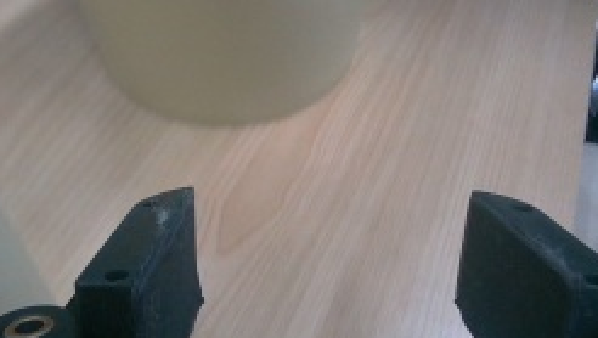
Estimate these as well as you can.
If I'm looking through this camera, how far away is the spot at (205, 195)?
22.4 centimetres.
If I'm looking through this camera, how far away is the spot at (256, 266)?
20.1 centimetres.
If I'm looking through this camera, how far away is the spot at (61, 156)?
23.7 centimetres.
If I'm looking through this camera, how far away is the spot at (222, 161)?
23.7 centimetres.
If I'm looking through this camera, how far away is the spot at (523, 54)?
29.3 centimetres.
